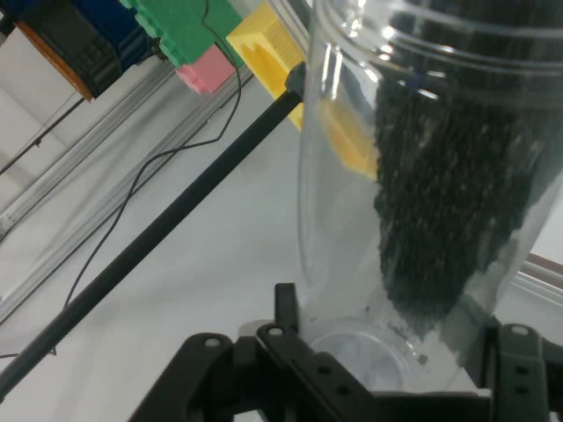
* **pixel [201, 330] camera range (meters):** 1.2
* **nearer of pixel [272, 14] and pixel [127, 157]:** pixel [272, 14]
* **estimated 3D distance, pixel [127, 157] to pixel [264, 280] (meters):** 1.6
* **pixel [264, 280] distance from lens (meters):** 1.2
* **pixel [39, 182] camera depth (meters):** 3.2
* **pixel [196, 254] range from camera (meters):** 1.5
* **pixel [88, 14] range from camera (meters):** 2.6
